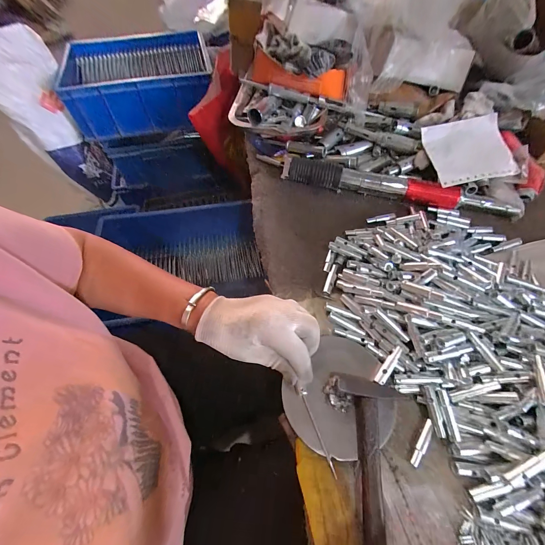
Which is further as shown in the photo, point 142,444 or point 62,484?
point 142,444

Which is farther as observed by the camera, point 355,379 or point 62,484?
point 355,379

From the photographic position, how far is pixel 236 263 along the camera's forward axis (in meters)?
0.784

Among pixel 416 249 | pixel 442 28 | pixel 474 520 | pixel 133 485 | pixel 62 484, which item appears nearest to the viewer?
pixel 62 484

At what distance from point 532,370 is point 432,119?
1.483ft

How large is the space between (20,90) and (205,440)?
3.249ft

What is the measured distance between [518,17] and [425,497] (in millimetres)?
787

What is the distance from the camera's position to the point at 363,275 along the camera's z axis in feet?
1.252

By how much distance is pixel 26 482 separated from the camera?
7.17 inches

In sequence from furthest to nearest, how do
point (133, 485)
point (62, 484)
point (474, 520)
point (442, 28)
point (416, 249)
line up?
1. point (442, 28)
2. point (416, 249)
3. point (474, 520)
4. point (133, 485)
5. point (62, 484)

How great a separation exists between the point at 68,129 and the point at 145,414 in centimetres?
92.3

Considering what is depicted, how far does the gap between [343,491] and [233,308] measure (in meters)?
0.214

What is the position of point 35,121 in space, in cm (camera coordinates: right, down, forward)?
(-66.8, -42.7, 78.9)

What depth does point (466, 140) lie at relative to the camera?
1.590ft

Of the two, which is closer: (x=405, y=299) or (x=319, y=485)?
(x=319, y=485)

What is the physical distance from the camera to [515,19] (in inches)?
20.28

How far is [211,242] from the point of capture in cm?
76.9

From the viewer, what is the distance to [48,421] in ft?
0.677

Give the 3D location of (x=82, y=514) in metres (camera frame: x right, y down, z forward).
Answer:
(-0.134, 0.171, 0.197)

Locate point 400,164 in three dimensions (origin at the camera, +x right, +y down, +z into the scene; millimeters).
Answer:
(232, -196, 508)

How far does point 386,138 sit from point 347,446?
19.99 inches

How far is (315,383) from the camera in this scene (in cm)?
32.1

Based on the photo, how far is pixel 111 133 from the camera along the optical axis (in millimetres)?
831
